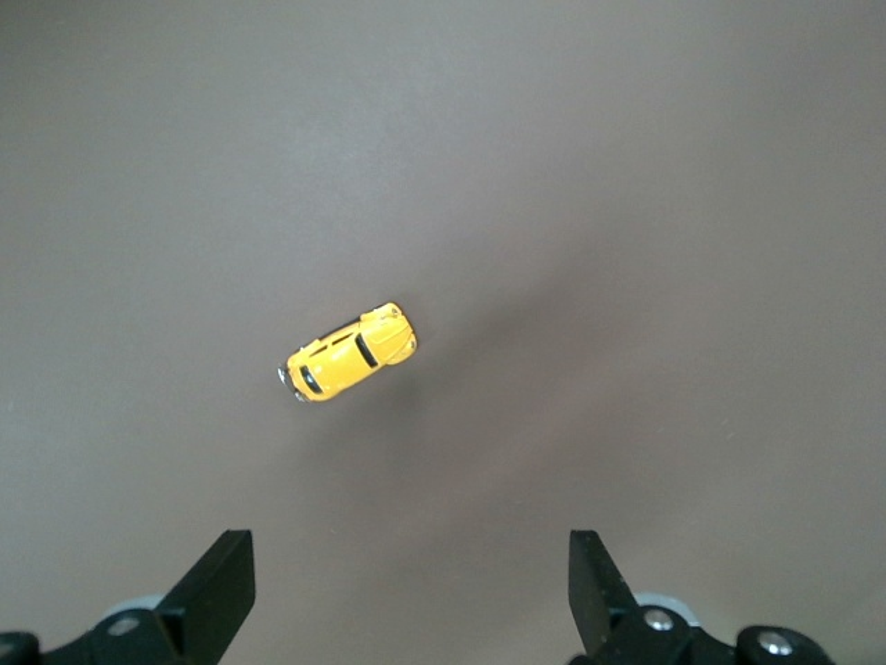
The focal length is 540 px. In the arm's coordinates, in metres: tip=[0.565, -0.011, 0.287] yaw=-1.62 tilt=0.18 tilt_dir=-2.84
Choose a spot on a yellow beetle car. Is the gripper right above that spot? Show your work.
Yellow beetle car: at (377, 340)
Going straight down, the gripper lands at: (412, 327)
Gap right in the picture ≈ -0.029 m
Gap up in the picture ≈ -0.006 m
Picture right, in the arm's axes = (cos(yaw), sin(yaw)) = (cos(-1.62), sin(-1.62)) = (-0.049, -0.999)
Picture up, in the arm's axes = (-sin(yaw), cos(yaw)) = (0.999, -0.049)
Move = gap right × picture right + gap up × picture up = -0.029 × (-0.049, -0.999) + (-0.006) × (0.999, -0.049) = (-0.005, 0.029) m
New position = tip + move = (0.565, -0.011) + (-0.005, 0.029) = (0.560, 0.018) m
Length of the move = √((-0.005)² + 0.029²) = 0.029 m
Lined up (within 0.02 m)? 0.029 ≥ 0.02, so no
